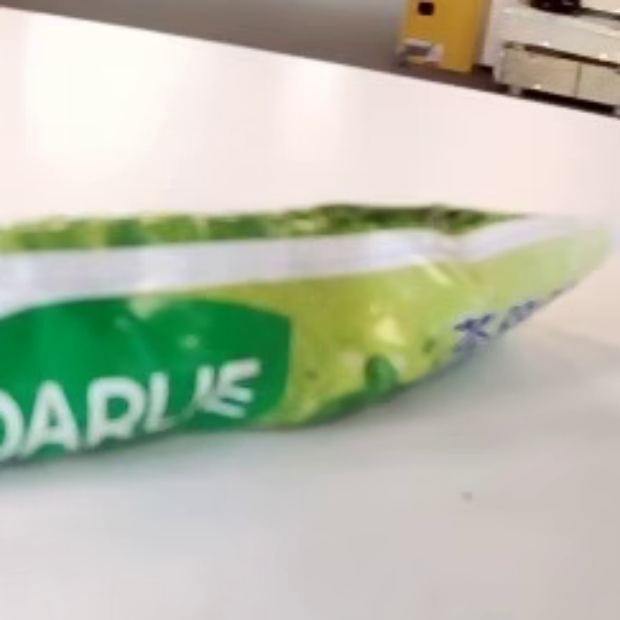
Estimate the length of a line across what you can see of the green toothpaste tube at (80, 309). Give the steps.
True span ~ 2.7 cm
Endpoints: (74, 221), (91, 450)
Span in pixels = sqrt((91 - 74)**2 + (450 - 221)**2) = 230 px
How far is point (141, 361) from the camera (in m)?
0.122
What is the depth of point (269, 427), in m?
0.142
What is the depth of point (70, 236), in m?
0.120
